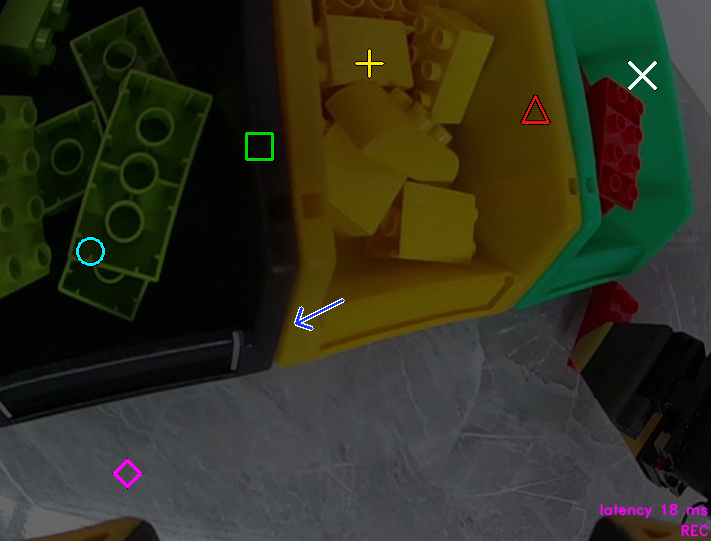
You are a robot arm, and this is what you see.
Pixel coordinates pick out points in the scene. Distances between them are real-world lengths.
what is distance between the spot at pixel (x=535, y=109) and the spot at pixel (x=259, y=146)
122 millimeters.
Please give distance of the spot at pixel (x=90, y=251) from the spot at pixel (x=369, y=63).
130 millimeters.
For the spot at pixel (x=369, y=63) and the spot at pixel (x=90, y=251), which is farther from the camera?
The spot at pixel (x=369, y=63).
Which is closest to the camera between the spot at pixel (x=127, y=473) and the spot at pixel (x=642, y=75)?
The spot at pixel (x=127, y=473).
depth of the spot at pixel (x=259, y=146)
133 millimeters.
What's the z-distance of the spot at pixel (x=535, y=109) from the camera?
193 millimeters.
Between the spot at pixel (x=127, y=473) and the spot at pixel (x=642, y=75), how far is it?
350 millimeters.
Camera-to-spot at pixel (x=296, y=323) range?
159 millimeters.
